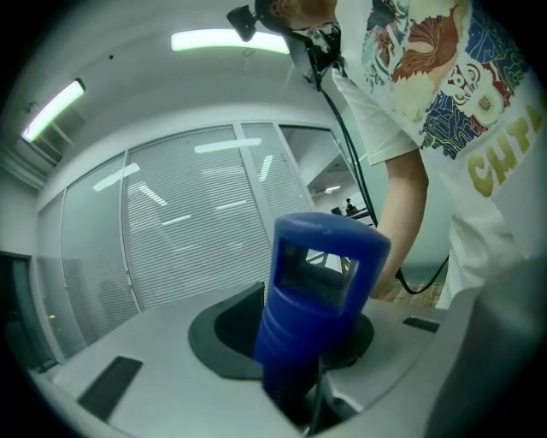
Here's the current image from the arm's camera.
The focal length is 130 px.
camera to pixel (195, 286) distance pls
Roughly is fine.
about 802 mm
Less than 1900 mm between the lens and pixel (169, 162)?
yes
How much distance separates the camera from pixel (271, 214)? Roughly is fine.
about 1083 mm
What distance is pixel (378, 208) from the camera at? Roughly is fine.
about 1447 mm
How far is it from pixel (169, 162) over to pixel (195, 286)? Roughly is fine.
about 1093 mm
